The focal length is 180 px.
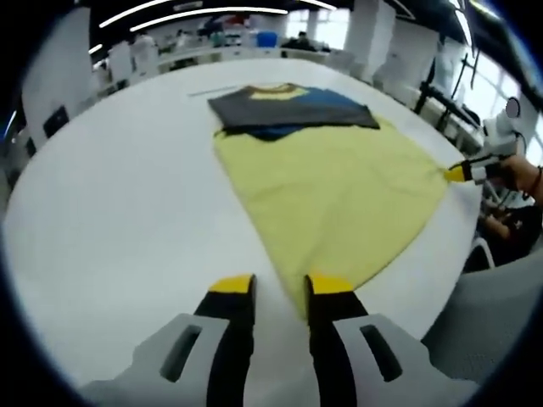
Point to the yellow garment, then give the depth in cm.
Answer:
(331, 182), 18.6 cm

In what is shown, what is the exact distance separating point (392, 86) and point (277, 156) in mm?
4932

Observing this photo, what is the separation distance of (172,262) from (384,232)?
0.19 meters

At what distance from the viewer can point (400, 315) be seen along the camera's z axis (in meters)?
0.10

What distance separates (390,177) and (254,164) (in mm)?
175

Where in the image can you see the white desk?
(110, 203)

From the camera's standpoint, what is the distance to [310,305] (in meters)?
0.08

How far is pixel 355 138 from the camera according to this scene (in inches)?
10.04

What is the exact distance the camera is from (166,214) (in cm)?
14.5

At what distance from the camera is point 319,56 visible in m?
2.04

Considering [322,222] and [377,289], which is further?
[322,222]

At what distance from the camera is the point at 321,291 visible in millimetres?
86

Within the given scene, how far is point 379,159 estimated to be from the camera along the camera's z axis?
227 millimetres

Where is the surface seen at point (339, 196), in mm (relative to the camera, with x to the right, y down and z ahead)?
(62, -3, 175)

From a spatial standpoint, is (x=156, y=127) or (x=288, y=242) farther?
(x=156, y=127)

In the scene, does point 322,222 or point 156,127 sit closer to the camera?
point 322,222

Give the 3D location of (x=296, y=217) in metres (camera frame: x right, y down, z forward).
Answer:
(0.016, 0.016, 0.154)

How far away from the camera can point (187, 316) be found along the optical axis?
0.06 metres

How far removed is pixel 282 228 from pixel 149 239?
0.12 m
